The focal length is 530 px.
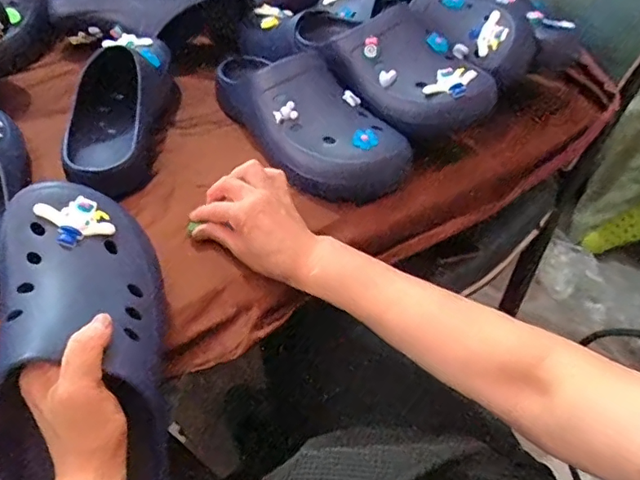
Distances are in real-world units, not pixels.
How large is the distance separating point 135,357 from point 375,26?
444 millimetres

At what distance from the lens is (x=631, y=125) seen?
4.321 ft

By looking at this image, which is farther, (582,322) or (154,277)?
(582,322)

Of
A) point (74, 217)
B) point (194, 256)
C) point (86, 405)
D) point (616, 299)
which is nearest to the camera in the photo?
point (86, 405)

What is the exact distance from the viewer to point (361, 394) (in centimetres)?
60.3

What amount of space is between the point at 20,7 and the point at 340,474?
777mm

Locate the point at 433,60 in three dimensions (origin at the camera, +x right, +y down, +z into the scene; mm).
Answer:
(127, -203, 605)

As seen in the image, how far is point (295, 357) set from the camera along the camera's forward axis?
0.609 meters

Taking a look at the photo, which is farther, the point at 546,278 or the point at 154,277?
the point at 546,278

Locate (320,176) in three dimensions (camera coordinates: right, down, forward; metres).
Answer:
(0.000, -0.067, 0.557)

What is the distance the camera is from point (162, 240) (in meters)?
0.523

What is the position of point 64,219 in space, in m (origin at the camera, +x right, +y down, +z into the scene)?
(-0.198, -0.016, 0.394)

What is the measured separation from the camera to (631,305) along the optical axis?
1258 mm

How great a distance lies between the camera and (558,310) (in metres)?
1.317

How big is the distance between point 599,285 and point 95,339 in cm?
126.6

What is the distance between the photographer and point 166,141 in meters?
0.616

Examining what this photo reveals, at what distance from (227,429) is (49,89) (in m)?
0.515

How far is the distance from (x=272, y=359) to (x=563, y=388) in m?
0.330

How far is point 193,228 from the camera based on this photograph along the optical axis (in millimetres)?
506

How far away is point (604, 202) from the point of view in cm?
142.2

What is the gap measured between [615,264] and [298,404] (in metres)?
1.121

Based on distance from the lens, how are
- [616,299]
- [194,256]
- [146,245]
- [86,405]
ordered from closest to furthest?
1. [86,405]
2. [146,245]
3. [194,256]
4. [616,299]

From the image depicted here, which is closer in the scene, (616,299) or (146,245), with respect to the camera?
(146,245)
